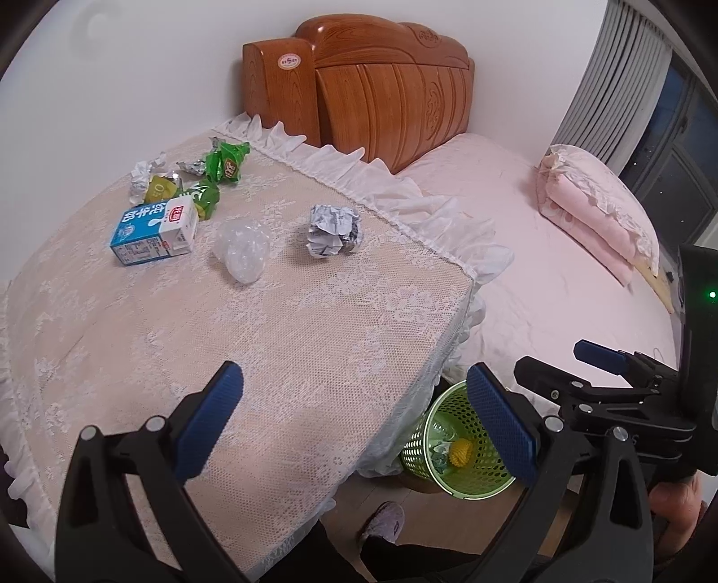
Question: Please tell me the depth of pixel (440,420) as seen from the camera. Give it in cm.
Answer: 71.0 cm

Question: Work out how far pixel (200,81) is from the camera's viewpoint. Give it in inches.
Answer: 14.3 in

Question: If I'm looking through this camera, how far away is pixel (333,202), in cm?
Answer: 34.7 cm

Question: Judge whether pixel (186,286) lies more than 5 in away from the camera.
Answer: Yes

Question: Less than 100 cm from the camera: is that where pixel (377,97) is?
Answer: Yes

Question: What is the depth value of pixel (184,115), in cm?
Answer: 39.0 cm

